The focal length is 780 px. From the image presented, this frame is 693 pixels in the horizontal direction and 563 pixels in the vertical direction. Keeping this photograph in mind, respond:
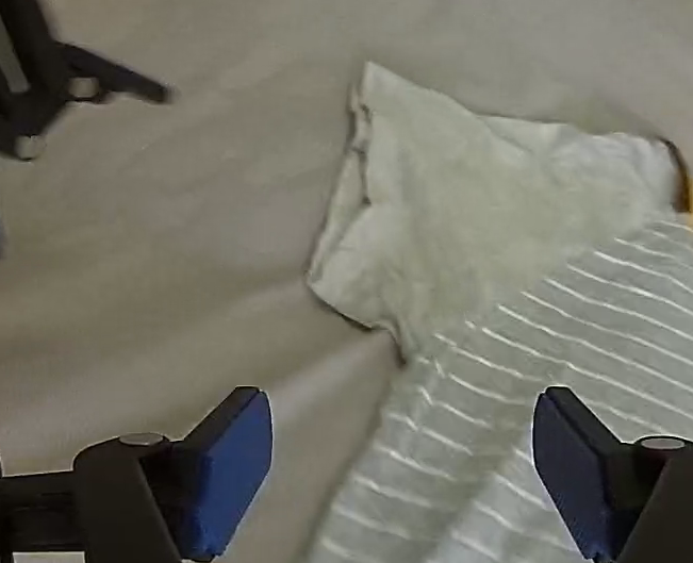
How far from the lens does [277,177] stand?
1.572 feet

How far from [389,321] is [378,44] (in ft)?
0.78

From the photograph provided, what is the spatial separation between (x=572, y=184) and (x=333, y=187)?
0.17m

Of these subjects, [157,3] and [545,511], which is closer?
[545,511]

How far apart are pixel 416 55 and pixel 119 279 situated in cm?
28.5

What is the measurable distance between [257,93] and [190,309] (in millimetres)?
172

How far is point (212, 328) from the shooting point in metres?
0.41

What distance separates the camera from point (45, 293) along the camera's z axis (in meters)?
0.40

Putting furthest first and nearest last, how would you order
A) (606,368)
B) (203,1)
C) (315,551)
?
(203,1) → (606,368) → (315,551)

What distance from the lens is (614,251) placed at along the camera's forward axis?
0.50 metres

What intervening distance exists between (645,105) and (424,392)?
0.34 m

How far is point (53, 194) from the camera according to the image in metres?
0.44

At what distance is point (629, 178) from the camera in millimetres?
540

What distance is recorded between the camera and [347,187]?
0.48 m

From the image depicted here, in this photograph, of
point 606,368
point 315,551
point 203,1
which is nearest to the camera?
point 315,551

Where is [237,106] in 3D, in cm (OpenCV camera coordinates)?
(-7.1, -11.3, 50.4)

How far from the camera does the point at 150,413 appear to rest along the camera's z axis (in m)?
0.38

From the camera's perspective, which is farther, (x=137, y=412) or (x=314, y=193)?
(x=314, y=193)

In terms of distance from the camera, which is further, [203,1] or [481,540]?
[203,1]

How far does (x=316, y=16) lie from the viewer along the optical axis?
56.7 cm

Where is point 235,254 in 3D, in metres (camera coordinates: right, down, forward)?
(-0.062, -0.015, 0.442)

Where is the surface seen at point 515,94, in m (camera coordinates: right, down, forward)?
(0.126, -0.139, 0.569)

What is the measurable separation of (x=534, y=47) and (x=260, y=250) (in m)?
0.31
